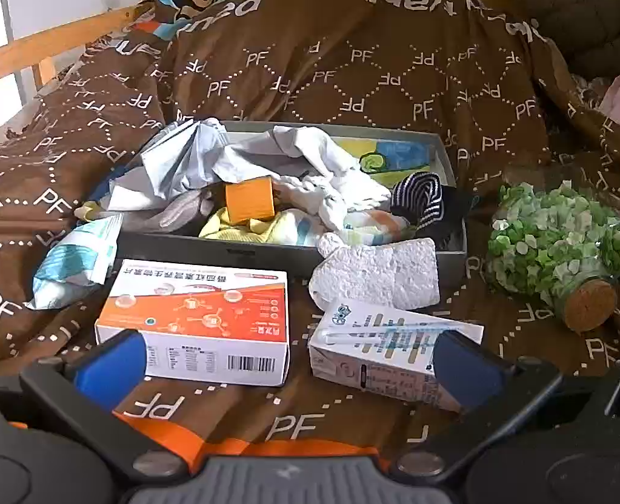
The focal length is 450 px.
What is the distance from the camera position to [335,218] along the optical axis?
0.370 meters

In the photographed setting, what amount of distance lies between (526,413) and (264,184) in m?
0.337

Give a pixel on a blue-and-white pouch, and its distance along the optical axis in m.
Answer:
(74, 258), 0.311 m

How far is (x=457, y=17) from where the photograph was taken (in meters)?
0.668

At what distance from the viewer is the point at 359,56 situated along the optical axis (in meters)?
0.653

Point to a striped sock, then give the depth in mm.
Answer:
(420, 191), 436 mm

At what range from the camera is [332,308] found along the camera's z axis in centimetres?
32.7

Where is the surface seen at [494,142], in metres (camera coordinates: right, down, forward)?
(0.242, -0.139, 0.541)

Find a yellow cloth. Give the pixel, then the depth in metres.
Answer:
(249, 229), 0.390 metres

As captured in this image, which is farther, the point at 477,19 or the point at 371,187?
the point at 477,19

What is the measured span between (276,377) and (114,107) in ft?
1.583

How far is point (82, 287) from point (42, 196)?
0.477 feet

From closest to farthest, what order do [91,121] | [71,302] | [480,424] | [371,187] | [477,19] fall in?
[480,424] → [71,302] → [371,187] → [91,121] → [477,19]

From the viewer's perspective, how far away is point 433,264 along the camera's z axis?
1.105ft

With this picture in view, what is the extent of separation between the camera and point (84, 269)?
30.6 cm

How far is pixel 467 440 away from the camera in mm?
63

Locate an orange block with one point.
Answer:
(249, 200)

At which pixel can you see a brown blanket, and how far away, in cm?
(345, 77), 63.7 cm

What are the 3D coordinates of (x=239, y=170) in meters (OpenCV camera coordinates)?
(-0.062, -0.072, 0.391)

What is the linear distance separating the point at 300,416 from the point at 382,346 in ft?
0.235

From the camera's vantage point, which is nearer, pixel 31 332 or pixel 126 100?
pixel 31 332

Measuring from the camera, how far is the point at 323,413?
28.5 centimetres

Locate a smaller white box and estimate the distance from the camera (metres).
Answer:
(380, 349), 0.294 metres
